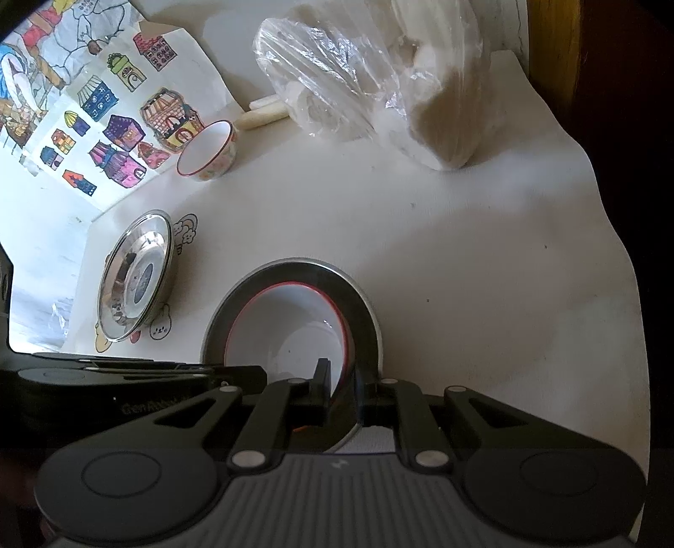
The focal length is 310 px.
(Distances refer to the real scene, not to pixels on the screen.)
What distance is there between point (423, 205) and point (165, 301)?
0.272m

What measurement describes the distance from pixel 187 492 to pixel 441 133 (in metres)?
0.227

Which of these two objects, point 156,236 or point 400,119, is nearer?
point 400,119

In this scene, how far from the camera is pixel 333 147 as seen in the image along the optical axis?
28.3 cm

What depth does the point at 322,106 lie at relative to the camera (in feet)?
0.798

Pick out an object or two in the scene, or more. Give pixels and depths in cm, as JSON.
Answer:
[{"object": "coloured drawings", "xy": [105, 126], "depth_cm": 29.3}]

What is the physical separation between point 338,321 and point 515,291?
0.118 metres

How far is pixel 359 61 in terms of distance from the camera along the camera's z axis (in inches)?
6.86

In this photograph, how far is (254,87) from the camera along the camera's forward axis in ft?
1.016

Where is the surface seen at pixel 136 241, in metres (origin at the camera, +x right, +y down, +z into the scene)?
(-0.265, -0.068, 0.332)

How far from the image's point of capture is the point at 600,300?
0.501 ft

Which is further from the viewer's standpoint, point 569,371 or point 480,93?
point 480,93

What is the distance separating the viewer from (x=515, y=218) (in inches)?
7.62

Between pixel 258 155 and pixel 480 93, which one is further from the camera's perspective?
pixel 258 155

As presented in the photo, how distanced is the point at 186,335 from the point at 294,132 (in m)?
0.244

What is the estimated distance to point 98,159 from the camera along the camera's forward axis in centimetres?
34.7

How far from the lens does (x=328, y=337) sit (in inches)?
6.70

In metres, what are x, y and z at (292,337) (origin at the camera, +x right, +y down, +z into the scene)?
(-0.030, 0.025, 0.179)
